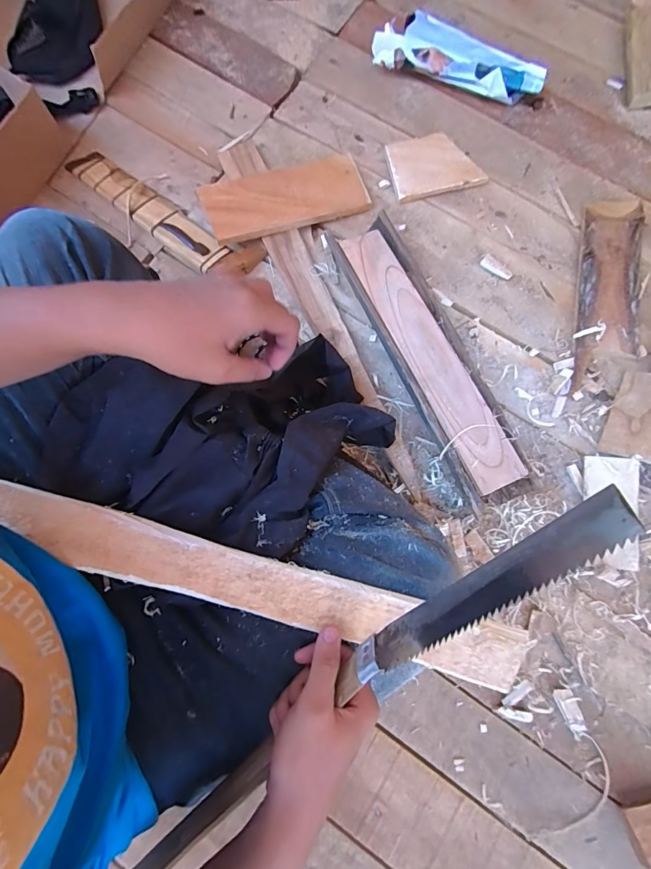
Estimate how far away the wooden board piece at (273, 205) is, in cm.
59.4
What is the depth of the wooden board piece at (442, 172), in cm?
61.4
